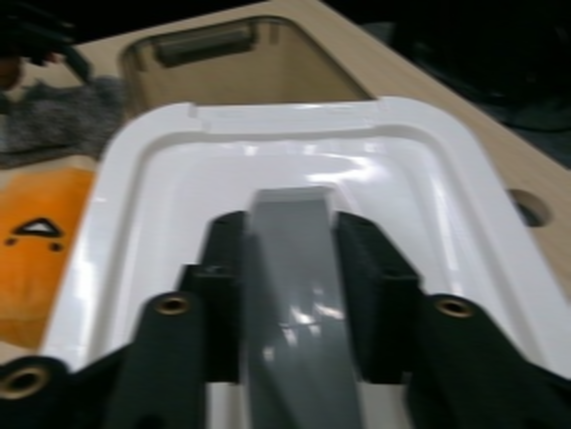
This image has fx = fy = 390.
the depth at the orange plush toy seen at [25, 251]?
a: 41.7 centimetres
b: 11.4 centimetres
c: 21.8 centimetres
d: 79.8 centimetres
c: 21.8 centimetres

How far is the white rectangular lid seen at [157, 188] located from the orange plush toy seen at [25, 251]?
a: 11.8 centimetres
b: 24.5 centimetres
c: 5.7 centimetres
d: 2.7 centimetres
a: 11.8 centimetres

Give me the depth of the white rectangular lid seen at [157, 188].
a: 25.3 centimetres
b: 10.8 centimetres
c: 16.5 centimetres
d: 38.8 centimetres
c: 16.5 centimetres

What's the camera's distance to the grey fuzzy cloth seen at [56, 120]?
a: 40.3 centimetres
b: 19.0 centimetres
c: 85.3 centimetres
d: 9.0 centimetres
a: 40.3 centimetres

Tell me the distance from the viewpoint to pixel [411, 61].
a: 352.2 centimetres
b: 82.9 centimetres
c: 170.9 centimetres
c: 170.9 centimetres

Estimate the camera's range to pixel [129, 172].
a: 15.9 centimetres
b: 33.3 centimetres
a: 15.9 centimetres

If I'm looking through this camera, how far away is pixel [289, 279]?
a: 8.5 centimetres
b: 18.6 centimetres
a: 8.5 centimetres

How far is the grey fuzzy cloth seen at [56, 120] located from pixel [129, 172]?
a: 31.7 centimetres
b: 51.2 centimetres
a: 31.7 centimetres

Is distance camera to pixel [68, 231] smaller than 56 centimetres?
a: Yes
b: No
a: Yes

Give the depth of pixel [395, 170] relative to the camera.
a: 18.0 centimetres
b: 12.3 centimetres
a: 18.0 centimetres

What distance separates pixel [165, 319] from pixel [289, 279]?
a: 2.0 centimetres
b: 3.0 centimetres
b: 3.0 centimetres

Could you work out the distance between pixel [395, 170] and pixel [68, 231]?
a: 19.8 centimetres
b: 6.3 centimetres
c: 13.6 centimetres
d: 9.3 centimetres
a: 19.8 centimetres

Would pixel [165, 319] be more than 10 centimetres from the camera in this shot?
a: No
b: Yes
a: No

